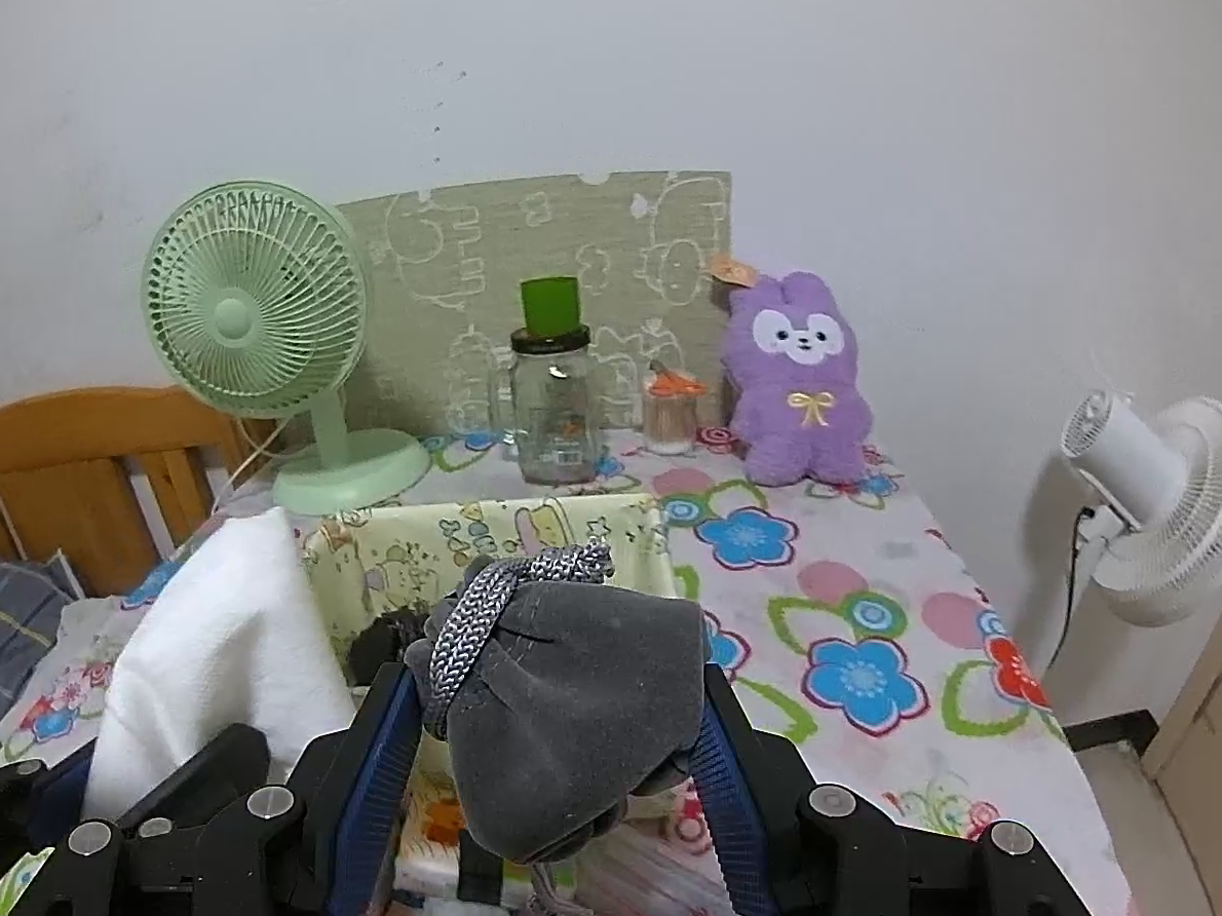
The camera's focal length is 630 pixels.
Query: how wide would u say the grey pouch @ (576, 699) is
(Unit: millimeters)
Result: About 42 millimeters.
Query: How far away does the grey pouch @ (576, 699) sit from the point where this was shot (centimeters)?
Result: About 10.0 centimeters.
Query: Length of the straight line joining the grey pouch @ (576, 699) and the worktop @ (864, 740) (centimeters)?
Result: About 27.4 centimeters.
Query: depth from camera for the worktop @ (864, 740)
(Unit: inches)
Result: About 11.7 inches.
